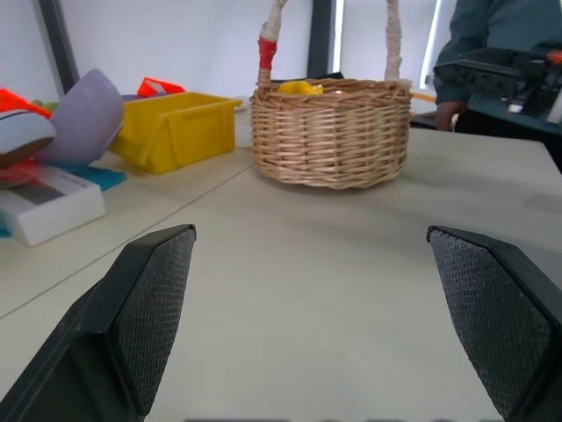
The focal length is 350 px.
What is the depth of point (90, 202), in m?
0.339
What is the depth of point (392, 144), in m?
0.382
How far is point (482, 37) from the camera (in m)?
0.821
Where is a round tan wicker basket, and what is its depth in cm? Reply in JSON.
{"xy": [331, 133], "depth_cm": 35.7}
